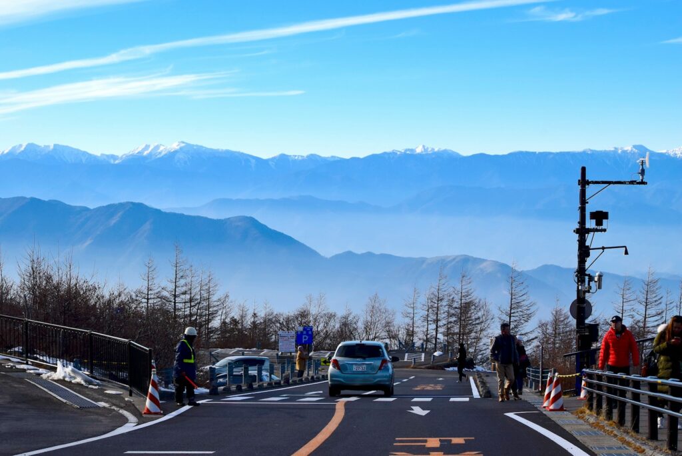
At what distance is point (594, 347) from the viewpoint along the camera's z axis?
27375 millimetres

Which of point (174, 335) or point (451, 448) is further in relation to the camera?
point (174, 335)

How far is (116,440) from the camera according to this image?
41.3ft

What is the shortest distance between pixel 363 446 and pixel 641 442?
3.49 meters

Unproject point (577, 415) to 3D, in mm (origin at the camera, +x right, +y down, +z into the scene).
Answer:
(4196, 3320, 16438)

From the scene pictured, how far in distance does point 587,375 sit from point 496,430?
414 cm

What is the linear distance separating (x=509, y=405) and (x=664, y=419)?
5.10 metres

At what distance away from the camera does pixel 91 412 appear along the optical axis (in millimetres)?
16297

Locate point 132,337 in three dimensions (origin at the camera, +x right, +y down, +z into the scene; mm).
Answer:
(-9608, 5042, 42562)

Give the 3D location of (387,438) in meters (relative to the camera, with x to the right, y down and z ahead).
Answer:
(0.65, 2.91, 12.79)

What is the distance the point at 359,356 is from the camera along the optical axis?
2395cm

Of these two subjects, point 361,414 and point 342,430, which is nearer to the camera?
point 342,430

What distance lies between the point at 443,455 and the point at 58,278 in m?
32.6

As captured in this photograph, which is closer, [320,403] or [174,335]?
[320,403]

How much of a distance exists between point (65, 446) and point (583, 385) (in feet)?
33.3

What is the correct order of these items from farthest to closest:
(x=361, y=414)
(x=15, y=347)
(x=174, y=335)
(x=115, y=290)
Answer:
(x=115, y=290) → (x=174, y=335) → (x=15, y=347) → (x=361, y=414)

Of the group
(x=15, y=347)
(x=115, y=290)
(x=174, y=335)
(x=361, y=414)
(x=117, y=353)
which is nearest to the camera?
(x=361, y=414)

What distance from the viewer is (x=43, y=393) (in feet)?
58.0

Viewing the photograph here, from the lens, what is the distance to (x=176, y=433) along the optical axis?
529 inches

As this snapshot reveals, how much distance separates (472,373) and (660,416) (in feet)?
189

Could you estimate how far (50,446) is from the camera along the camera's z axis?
1179 centimetres

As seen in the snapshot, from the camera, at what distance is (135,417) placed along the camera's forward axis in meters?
15.9

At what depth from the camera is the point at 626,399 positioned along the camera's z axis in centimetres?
1345
